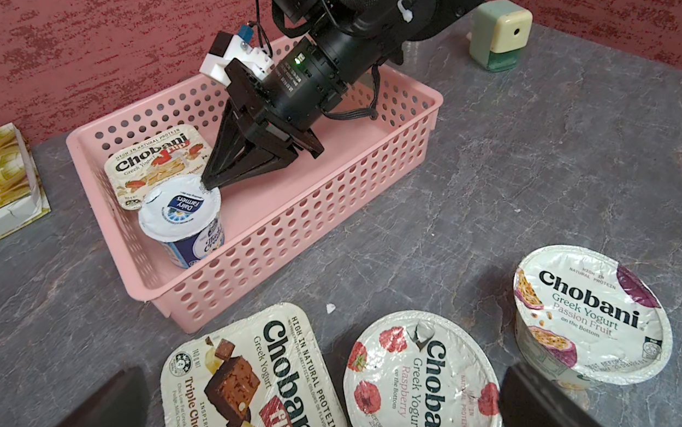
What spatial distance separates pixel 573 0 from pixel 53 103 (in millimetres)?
882

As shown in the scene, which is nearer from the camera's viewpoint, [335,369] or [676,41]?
[335,369]

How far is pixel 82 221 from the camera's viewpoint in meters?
0.421

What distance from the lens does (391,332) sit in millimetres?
271

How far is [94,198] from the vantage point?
322 mm

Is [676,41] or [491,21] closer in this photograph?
[491,21]

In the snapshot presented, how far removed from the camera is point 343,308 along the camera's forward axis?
34.2cm

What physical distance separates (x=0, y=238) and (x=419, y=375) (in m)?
0.474

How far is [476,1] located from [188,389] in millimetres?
307

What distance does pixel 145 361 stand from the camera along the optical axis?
1.053 ft

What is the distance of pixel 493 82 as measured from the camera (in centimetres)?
54.3

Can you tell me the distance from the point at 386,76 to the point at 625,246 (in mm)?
290

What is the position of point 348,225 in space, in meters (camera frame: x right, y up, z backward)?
(0.007, -0.010, -0.398)

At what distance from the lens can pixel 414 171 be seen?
441 millimetres

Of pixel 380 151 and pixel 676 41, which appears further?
pixel 676 41

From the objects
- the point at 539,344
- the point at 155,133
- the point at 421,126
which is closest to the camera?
the point at 539,344

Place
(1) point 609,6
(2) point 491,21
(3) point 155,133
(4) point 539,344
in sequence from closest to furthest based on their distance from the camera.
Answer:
(4) point 539,344
(3) point 155,133
(2) point 491,21
(1) point 609,6

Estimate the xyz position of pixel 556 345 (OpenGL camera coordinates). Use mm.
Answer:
(140, -79, -258)

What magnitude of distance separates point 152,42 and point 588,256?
0.629 metres

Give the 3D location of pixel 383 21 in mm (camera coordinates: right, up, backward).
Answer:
(28, 121, -236)

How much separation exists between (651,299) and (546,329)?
0.255 feet

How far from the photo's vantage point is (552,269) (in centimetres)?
29.5

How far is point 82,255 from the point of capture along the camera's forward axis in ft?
1.280
